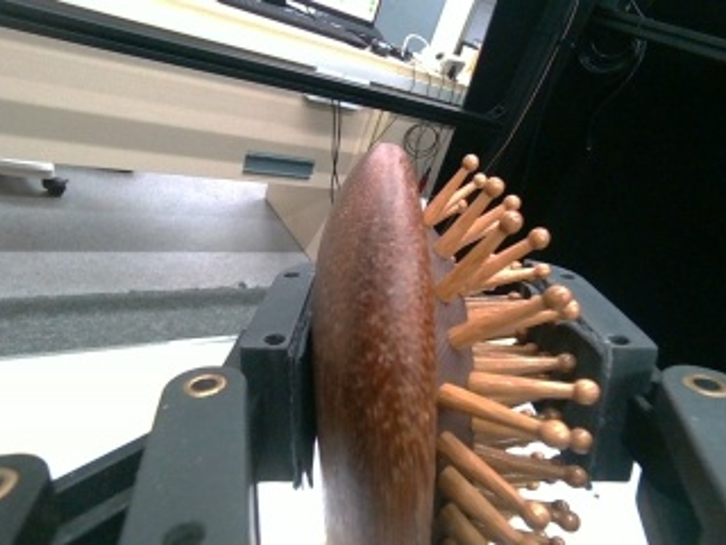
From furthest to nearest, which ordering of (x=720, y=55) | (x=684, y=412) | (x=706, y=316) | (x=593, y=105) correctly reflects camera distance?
(x=593, y=105), (x=706, y=316), (x=720, y=55), (x=684, y=412)

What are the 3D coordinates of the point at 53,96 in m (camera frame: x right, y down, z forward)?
(-0.671, -0.382, 1.077)

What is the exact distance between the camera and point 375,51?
55.87 inches

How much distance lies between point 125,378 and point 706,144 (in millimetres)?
1216

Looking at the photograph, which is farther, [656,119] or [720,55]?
[656,119]

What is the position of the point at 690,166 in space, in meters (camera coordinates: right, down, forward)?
(0.742, -0.239, 1.089)

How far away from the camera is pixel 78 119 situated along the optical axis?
1.126 meters

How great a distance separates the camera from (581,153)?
132.1 cm

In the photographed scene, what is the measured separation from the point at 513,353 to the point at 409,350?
0.044 meters

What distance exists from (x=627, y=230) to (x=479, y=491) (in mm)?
1326

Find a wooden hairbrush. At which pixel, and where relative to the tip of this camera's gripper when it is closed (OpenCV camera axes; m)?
(382,341), offset (-0.010, 0.003, -0.041)

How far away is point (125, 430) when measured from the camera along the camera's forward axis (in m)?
0.305

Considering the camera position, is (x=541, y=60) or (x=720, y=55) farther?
(x=541, y=60)

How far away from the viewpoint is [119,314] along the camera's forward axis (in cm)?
124.7

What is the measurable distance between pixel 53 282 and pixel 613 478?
1450 mm

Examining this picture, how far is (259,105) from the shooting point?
1280 mm

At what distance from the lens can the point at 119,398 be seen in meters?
0.328

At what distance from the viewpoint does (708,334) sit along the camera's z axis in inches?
42.35
